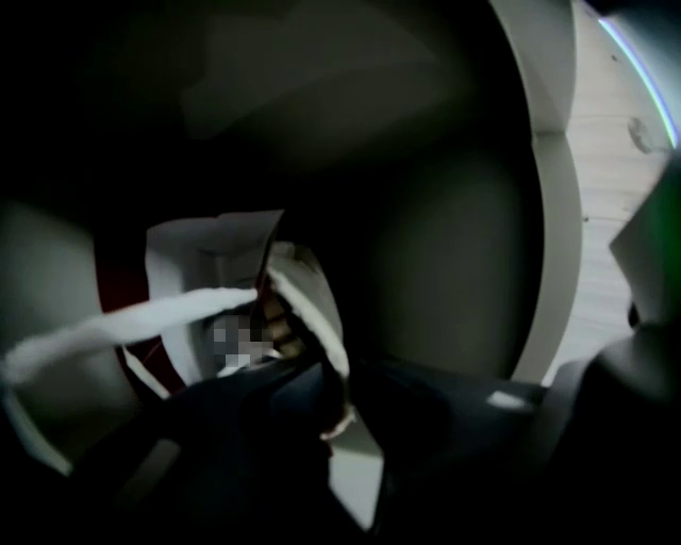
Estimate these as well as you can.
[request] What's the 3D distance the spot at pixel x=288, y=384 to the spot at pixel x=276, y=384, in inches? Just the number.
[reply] 0.3
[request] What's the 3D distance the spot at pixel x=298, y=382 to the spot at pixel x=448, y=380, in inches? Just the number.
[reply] 2.6
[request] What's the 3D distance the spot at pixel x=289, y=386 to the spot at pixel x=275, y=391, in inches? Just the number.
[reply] 0.4
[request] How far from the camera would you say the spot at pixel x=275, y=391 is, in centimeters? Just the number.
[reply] 5.2
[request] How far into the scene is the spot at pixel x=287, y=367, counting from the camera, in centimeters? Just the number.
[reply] 7.2
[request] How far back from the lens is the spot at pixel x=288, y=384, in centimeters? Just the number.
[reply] 6.0
